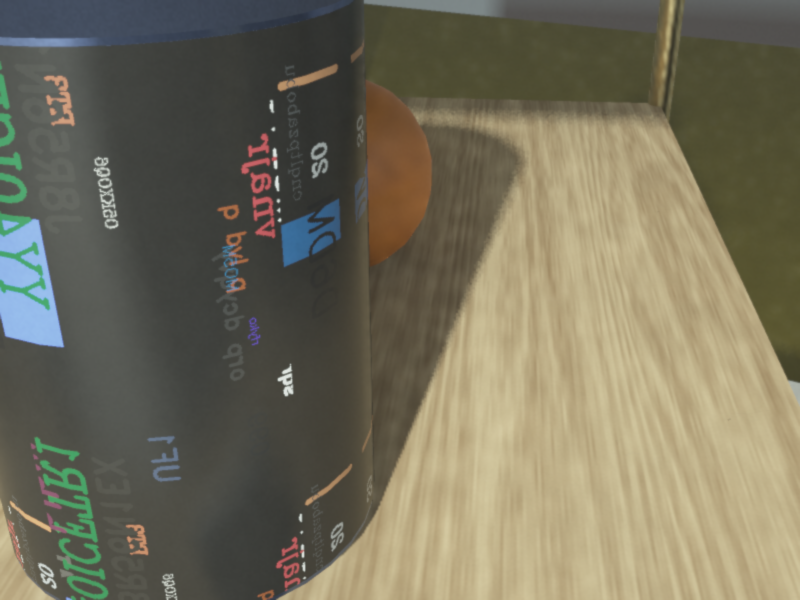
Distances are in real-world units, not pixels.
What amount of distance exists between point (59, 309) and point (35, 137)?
26mm

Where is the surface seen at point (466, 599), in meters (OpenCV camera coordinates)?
(0.012, 0.056, 0.178)

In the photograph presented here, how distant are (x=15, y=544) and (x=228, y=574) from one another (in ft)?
0.144

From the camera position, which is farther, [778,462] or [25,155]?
[778,462]

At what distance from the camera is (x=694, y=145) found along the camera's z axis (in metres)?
3.274

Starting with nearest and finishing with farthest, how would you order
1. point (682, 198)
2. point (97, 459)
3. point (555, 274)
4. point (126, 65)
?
point (126, 65), point (97, 459), point (555, 274), point (682, 198)

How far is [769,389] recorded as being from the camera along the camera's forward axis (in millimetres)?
240

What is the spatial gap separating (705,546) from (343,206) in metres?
0.102

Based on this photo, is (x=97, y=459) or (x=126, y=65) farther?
(x=97, y=459)

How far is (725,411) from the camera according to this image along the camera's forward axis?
0.759 ft

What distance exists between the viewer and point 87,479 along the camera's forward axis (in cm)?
15.3

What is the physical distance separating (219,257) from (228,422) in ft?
0.094

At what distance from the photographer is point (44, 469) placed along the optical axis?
0.511ft

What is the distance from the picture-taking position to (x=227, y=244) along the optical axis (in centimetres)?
13.8

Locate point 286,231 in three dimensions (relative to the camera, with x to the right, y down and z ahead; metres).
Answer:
(-0.017, -0.010, 0.143)

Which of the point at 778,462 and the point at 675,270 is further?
the point at 675,270

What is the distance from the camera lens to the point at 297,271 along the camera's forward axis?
0.485ft

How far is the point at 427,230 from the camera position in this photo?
0.327m

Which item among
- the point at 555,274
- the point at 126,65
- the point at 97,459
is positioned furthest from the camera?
the point at 555,274

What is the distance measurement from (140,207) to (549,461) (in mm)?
119

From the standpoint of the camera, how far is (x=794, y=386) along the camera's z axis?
0.599 metres

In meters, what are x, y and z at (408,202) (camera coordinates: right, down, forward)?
(0.002, -0.028, 0.275)

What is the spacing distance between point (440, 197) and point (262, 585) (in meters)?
0.208
